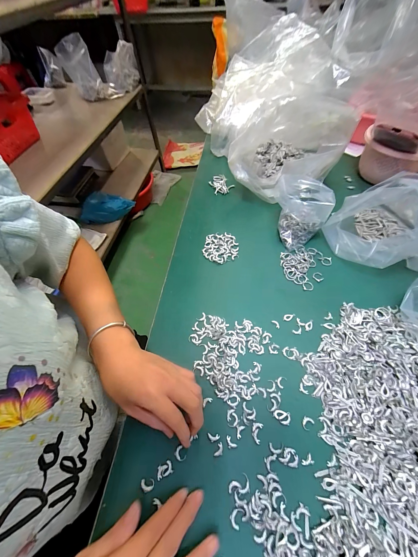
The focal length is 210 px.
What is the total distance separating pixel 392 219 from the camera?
0.416 metres

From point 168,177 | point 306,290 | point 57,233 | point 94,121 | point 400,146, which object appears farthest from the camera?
point 168,177

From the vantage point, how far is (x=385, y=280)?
0.366 meters

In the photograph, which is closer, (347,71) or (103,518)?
(103,518)

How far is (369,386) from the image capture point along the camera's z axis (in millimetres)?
260

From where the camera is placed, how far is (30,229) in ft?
0.664

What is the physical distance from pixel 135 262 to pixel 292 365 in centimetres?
118.8

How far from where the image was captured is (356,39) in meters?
0.546

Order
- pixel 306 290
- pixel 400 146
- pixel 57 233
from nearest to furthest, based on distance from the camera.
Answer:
pixel 57 233 < pixel 306 290 < pixel 400 146

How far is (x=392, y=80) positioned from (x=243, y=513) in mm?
865

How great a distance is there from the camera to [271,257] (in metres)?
0.398

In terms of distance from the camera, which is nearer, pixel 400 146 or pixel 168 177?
pixel 400 146

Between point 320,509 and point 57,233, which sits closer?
point 320,509

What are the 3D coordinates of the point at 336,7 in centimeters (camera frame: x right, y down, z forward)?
(35.7, -75.8, 59.9)

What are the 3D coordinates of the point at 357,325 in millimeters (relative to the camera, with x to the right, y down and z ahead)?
(218, 69, 313)

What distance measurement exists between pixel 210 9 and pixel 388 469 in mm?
2227

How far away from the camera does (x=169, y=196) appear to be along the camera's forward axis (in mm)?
1563

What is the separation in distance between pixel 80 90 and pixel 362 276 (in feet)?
5.227

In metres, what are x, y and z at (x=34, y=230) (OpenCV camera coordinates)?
(-0.167, -0.045, 0.205)

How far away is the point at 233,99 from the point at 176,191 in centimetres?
113.6

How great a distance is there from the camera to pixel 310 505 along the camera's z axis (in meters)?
0.220

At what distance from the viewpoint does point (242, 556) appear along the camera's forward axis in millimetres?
201

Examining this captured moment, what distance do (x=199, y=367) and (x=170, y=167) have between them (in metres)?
1.821
